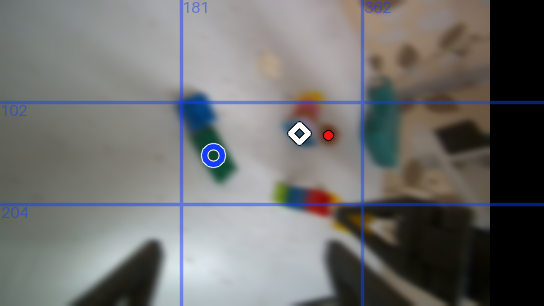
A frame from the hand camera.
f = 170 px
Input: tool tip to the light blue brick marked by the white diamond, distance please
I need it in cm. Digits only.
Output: 23.6
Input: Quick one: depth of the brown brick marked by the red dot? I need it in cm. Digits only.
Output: 36.7
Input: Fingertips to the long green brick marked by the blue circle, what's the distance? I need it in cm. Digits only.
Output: 12.3
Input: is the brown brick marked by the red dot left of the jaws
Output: No
